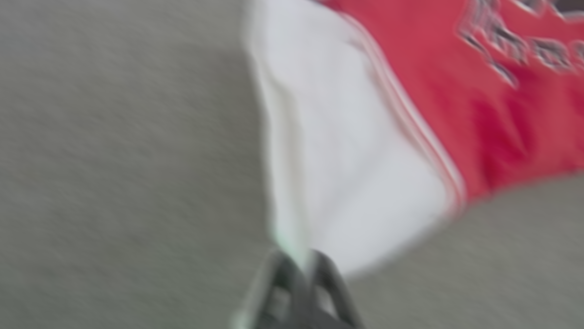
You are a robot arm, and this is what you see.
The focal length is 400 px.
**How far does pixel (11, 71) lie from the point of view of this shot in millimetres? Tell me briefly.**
It's about 206 mm away.

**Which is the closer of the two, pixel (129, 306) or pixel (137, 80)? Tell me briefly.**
Pretty sure it's pixel (129, 306).

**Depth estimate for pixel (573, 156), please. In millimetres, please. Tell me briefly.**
Close to 216 mm.

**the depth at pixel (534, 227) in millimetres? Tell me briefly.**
Looks like 234 mm.

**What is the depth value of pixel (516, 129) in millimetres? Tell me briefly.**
It's 210 mm away.

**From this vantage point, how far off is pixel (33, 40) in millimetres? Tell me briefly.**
It's about 214 mm away.

